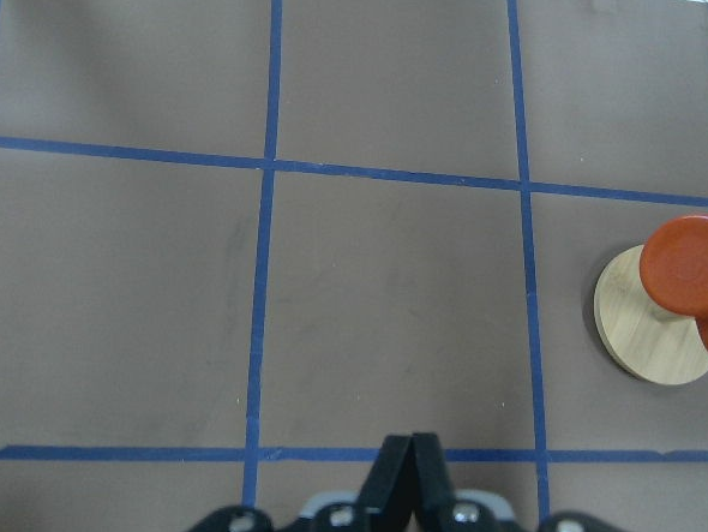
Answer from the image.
Point (19, 87) appears at a camera distance of forty-six centimetres.
The distance from the camera to point (479, 238) exceeds that to point (51, 341) by seven centimetres.
Point (504, 341) appears at a camera distance of forty-seven centimetres.
The distance from the camera to point (150, 405) is forty-two centimetres.
As the crow flies, point (504, 341) to point (150, 405) is twenty-nine centimetres.
Point (346, 396) appears at a camera distance of forty-four centimetres.
The picture puts point (7, 389) at a depth of forty-one centimetres.
